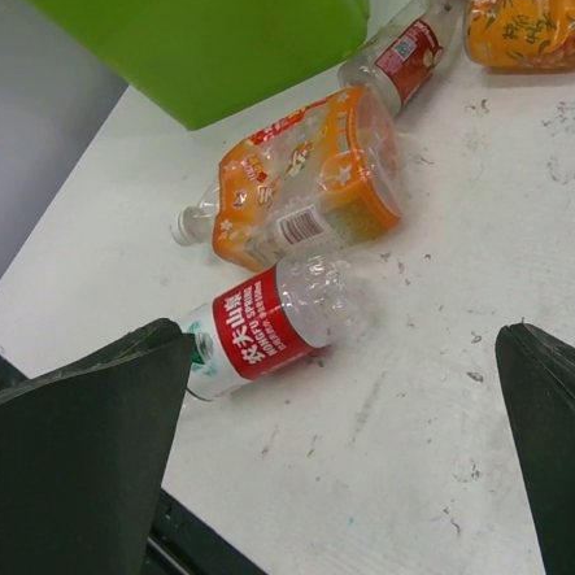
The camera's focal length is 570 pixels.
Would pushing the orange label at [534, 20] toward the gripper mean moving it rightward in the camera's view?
no
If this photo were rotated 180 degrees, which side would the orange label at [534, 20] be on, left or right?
left
